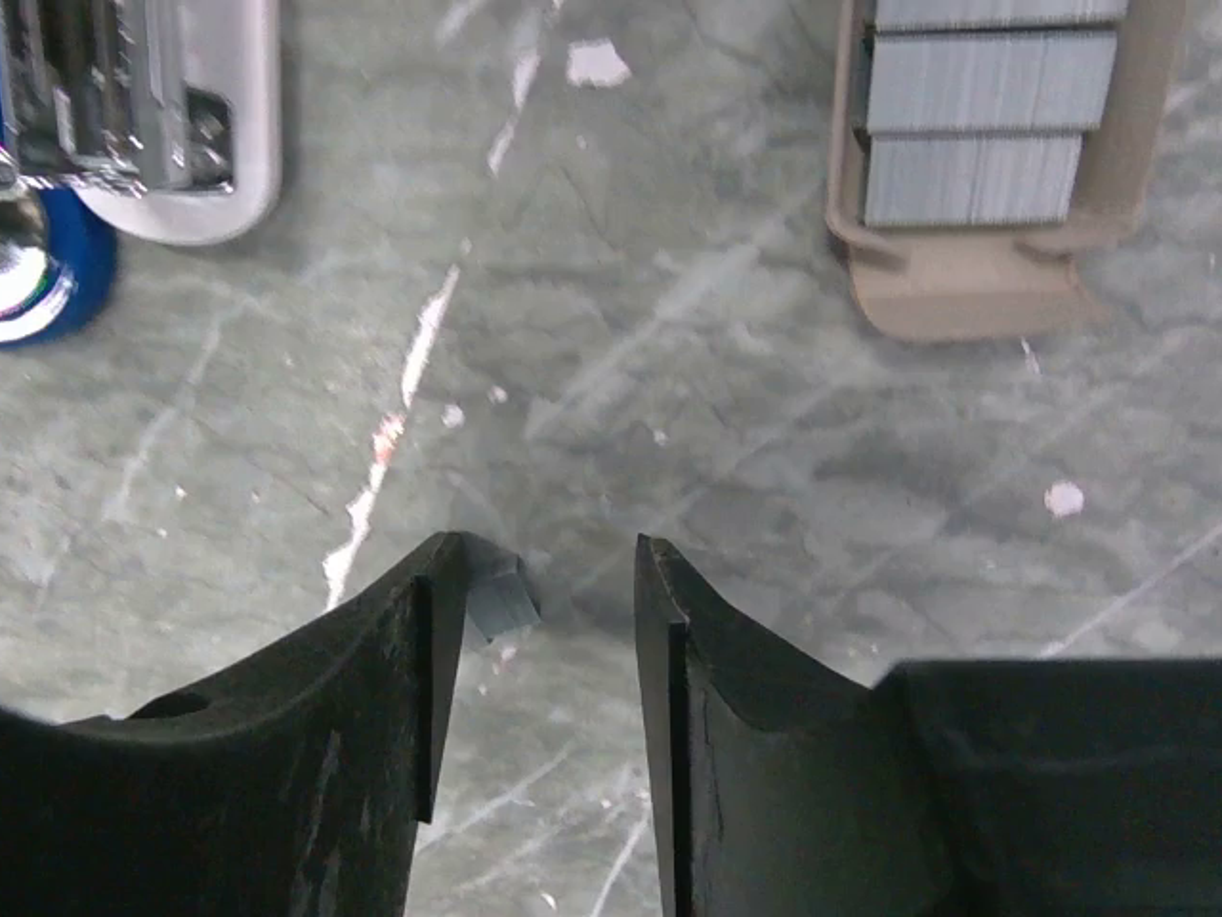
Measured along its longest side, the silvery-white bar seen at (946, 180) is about 3 cm.
